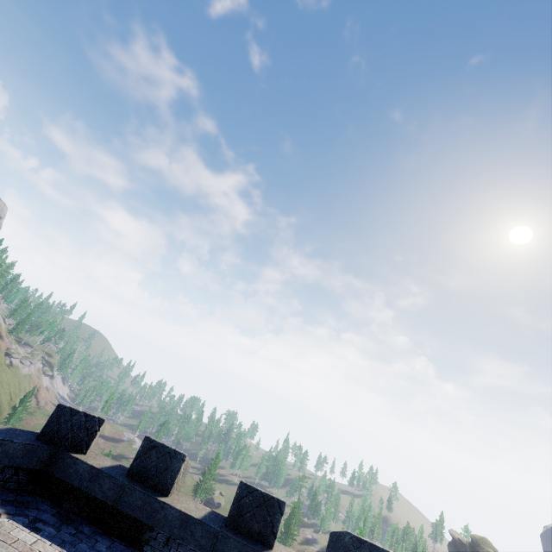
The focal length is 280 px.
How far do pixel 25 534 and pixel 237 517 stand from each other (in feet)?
15.3

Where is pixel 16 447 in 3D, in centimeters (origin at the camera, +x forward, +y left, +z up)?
(699, 657, -434)

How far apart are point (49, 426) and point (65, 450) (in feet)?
2.61

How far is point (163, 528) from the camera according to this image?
22.6ft

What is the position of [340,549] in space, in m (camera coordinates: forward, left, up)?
(7.11, -1.65, -7.05)

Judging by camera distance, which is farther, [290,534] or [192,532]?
[290,534]

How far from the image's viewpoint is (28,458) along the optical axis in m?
7.14

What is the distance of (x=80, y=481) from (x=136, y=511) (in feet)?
5.59

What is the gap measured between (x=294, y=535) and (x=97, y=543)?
8463cm

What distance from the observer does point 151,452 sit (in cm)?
780

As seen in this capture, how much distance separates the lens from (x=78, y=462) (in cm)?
741

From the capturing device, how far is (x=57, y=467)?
737 centimetres

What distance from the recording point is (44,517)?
649 cm

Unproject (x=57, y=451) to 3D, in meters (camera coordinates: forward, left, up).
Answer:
(7.51, 5.95, -4.78)

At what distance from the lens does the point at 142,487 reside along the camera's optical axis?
735cm

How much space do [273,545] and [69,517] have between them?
516 centimetres

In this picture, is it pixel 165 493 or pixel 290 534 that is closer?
pixel 165 493

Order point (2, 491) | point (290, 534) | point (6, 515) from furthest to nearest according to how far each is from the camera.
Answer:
point (290, 534) → point (2, 491) → point (6, 515)

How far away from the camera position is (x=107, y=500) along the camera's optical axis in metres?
7.09

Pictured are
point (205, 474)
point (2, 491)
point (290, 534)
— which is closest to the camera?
point (2, 491)

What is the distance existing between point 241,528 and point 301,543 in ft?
335

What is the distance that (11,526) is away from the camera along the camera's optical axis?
14.5ft

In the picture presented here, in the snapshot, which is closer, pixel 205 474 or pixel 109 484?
pixel 109 484
